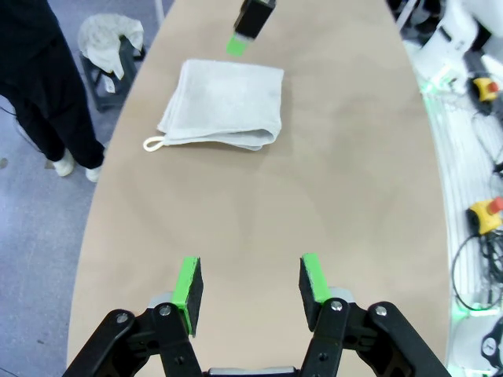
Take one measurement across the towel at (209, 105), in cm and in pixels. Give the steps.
Physical size ~ 19.6 cm
Endpoints: (167, 105), (280, 105)
Apparent size = 280 - 167 = 113 px
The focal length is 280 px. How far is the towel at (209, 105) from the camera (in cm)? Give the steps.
Depth = focal length * physical size / apparent size = 280 * 19.6 / 113 = 48.6 cm
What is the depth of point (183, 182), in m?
0.42
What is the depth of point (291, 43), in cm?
54.8
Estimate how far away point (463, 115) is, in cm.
71.5
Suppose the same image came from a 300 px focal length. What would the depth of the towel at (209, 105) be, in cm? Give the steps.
Depth = focal length * physical size / apparent size = 300 * 19.6 / 113 = 52.0 cm
